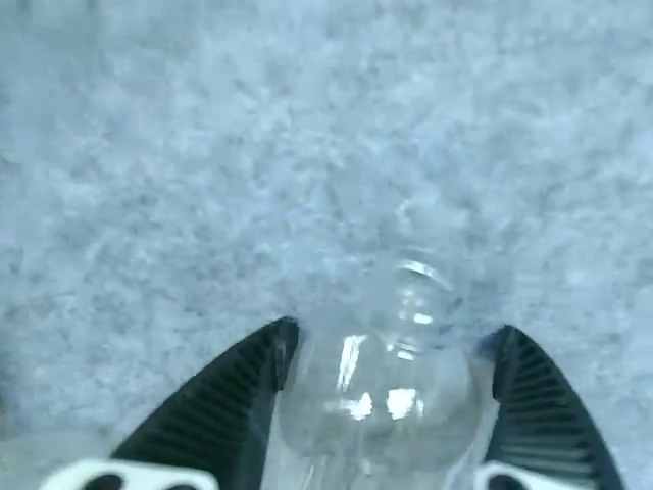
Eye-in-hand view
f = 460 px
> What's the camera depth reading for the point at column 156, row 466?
7.6cm
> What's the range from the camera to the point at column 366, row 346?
11.4cm
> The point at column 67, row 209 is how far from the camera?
10.7cm
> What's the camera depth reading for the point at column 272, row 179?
10.1cm
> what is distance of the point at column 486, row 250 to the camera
10.7cm
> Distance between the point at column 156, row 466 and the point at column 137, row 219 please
5.5cm
